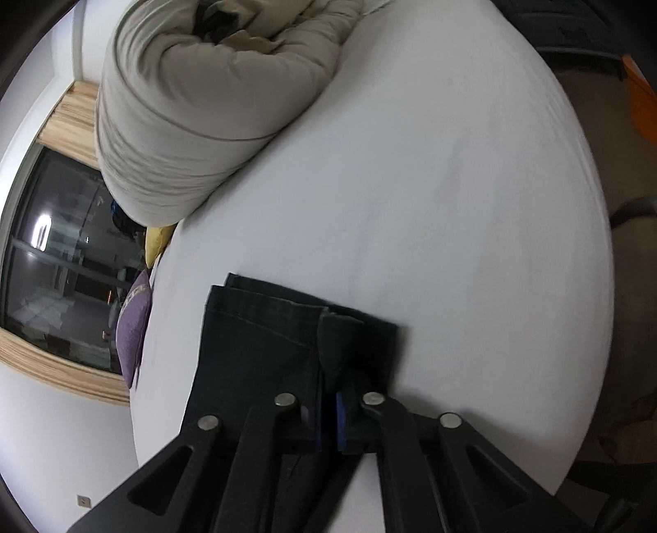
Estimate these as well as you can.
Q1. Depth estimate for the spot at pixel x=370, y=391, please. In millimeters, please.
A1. Approximately 86 mm.

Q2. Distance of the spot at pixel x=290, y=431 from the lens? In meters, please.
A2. Roughly 0.067 m from the viewpoint.

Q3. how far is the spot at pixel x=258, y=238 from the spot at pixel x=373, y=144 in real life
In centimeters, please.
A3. About 12.4 cm.

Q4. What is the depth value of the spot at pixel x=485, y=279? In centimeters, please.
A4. I'd say 8.1 cm.

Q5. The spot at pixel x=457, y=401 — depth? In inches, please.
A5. 3.0 in or so.

